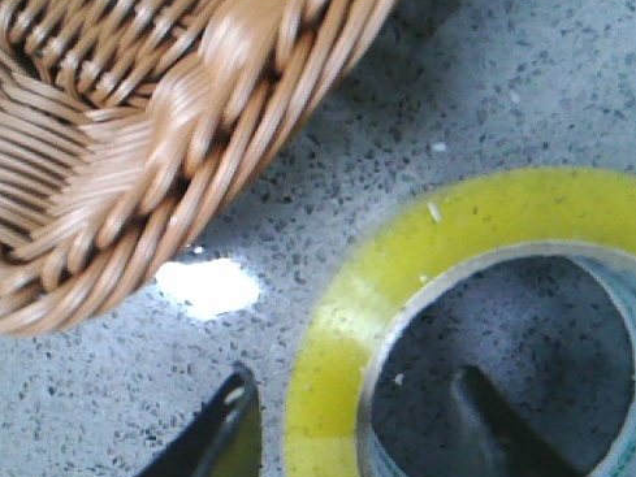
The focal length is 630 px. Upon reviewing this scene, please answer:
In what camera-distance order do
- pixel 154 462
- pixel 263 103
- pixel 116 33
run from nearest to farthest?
1. pixel 154 462
2. pixel 263 103
3. pixel 116 33

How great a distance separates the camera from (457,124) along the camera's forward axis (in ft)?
0.573

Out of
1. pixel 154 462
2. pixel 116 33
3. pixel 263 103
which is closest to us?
pixel 154 462

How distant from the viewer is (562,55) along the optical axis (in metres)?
0.173

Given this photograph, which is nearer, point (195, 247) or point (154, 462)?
point (154, 462)

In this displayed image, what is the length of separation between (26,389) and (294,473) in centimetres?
9.4

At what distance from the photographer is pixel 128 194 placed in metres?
0.114

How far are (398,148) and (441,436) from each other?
0.082 m

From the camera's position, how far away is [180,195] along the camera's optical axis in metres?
0.115

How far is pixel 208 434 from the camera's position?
9.1cm

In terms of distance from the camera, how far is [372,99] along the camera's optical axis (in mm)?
176

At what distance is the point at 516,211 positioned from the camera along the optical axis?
12.7 cm

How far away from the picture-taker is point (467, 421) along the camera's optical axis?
0.093 meters

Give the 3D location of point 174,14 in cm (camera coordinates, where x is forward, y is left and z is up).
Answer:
(16.3, 3.6, 5.6)

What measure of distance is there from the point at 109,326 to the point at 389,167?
0.090 m

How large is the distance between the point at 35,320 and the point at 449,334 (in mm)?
107

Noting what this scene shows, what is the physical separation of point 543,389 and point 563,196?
7.2cm

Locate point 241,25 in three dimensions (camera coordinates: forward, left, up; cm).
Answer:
(12.8, 1.5, 4.2)

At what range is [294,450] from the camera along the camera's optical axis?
13.0 cm

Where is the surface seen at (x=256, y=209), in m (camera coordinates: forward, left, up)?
(0.178, 0.017, 0.008)

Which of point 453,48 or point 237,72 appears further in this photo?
point 453,48

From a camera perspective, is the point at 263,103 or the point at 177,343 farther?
the point at 177,343

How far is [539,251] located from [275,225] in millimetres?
76
